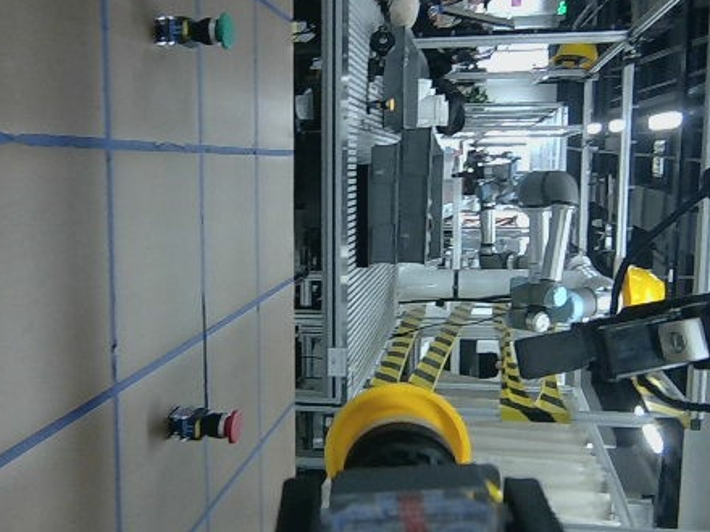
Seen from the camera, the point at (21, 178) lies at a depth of 58 cm.
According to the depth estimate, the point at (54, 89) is 62 cm from the camera.
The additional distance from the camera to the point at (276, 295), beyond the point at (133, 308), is 54 cm.
